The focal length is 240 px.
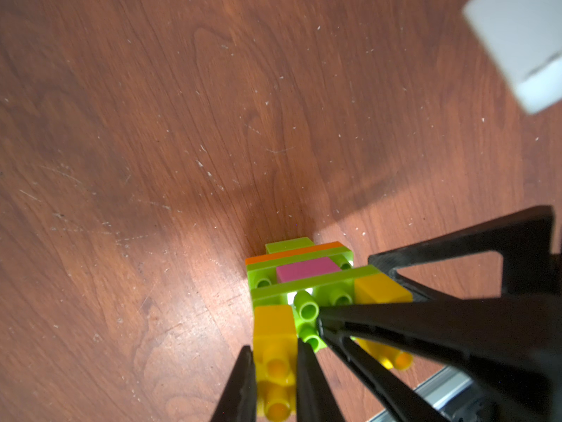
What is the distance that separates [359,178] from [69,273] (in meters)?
0.204

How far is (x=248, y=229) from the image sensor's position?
0.546ft

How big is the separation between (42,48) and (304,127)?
147 mm

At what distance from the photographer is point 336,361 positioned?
0.683 feet

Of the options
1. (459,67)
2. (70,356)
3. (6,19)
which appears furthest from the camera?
(459,67)

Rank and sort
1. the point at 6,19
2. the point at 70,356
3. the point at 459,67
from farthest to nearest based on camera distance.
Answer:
1. the point at 459,67
2. the point at 70,356
3. the point at 6,19

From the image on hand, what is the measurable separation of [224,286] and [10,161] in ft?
0.451

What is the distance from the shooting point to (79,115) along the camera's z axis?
0.130 metres

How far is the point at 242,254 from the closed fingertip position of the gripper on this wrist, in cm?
8.3

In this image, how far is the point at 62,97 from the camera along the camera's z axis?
127 mm

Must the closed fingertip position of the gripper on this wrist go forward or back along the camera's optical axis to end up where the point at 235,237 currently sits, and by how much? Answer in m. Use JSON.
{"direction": "forward", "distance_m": 0.071}

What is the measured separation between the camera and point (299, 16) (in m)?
0.153

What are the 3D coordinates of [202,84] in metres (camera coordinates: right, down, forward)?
(-0.048, -0.071, 0.144)

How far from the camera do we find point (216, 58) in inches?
5.66

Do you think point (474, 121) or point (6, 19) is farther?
point (474, 121)

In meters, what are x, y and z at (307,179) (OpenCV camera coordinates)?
(0.019, -0.021, 0.172)

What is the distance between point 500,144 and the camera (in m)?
0.219

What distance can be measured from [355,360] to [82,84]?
0.189 metres

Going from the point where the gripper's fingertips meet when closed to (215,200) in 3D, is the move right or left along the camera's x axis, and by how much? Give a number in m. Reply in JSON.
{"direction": "left", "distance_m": 0.042}

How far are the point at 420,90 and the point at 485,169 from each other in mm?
100

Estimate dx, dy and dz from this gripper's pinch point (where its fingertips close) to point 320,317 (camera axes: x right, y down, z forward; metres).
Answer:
(0.020, -0.007, 0.014)

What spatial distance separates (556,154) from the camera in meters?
0.243

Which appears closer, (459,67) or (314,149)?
(314,149)

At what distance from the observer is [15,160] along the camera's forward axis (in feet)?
0.413

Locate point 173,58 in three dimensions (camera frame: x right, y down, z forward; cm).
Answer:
(-6.2, -8.2, 13.8)

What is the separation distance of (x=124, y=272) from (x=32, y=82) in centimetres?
10.7

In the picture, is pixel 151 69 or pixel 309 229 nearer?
pixel 151 69
